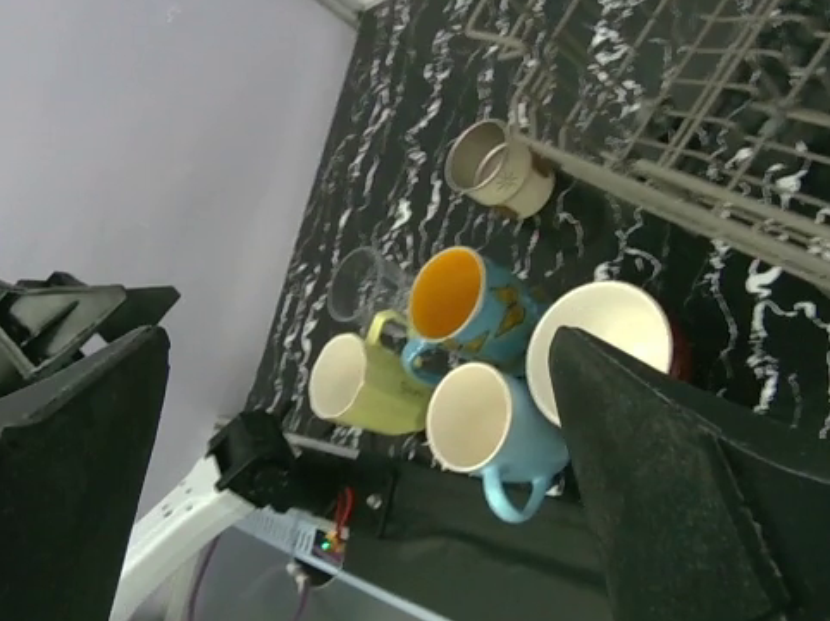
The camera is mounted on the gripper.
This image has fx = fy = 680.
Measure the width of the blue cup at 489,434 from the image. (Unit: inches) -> 2.8 in.
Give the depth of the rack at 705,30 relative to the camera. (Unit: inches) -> 23.4 in.
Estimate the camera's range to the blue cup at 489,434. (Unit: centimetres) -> 52.9 cm.
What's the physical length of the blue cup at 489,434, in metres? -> 0.115 m.
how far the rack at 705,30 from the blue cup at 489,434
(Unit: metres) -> 0.403 m.
